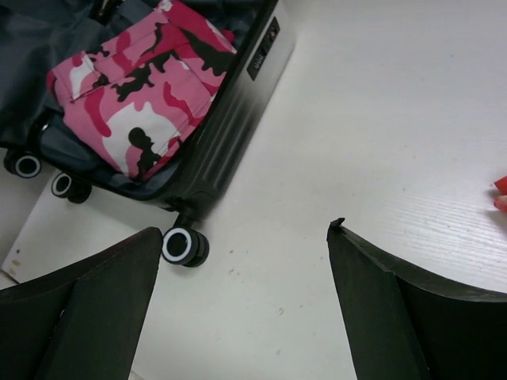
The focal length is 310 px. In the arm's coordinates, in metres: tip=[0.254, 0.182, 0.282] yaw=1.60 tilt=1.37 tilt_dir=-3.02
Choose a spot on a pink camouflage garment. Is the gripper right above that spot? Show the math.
Pink camouflage garment: at (135, 95)
Going straight down, the gripper lands at: (346, 302)
Offset right in the picture ≈ -0.244 m
Offset up in the picture ≈ 0.296 m
Picture right, in the arm's axes = (cos(yaw), sin(yaw)) = (cos(1.60), sin(1.60)) = (-0.029, 1.000)
Picture up, in the arm's axes = (-sin(yaw), cos(yaw)) = (-1.000, -0.029)
Move = offset right · picture right + offset up · picture up = -0.244 · (-0.029, 1.000) + 0.296 · (-1.000, -0.029) = (-0.289, -0.253) m
Target = tip + move = (0.254, 0.182) + (-0.289, -0.253) = (-0.035, -0.071) m
Length of the move = √((-0.289)² + (-0.253)²) = 0.384 m
Lined up (within 0.02 m)? 0.384 ≥ 0.02, so no
